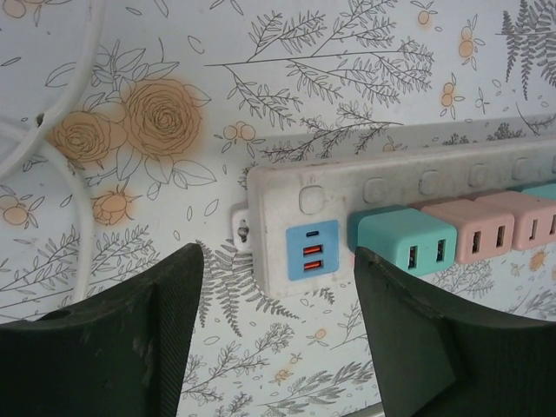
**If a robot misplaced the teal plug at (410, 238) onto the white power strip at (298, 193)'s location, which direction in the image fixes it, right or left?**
right

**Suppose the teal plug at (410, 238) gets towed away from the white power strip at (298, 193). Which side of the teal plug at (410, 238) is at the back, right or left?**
left

